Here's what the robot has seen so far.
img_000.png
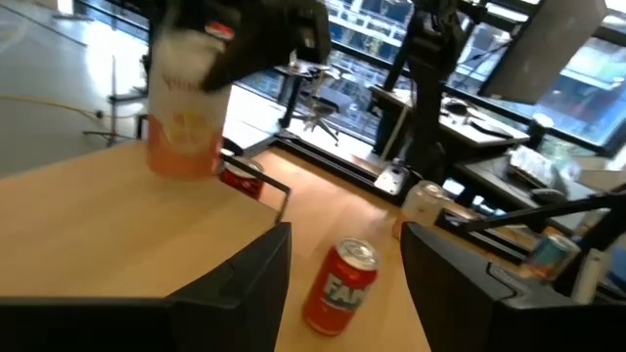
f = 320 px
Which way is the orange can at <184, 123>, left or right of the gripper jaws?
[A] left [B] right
[A] left
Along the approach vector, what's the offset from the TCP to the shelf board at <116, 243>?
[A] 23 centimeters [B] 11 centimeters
[B] 11 centimeters
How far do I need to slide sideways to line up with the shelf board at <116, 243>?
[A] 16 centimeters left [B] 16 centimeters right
[A] 16 centimeters left
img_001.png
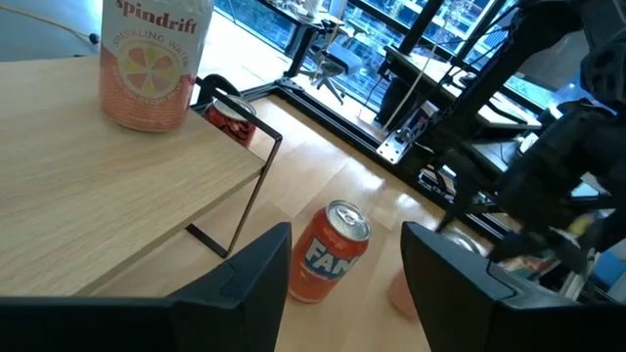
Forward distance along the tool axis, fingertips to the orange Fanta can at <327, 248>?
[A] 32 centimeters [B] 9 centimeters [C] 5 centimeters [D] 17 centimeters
[D] 17 centimeters
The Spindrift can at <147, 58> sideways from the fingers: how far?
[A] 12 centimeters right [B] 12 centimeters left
[B] 12 centimeters left
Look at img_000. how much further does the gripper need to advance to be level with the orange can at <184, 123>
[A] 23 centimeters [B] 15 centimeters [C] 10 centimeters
[B] 15 centimeters
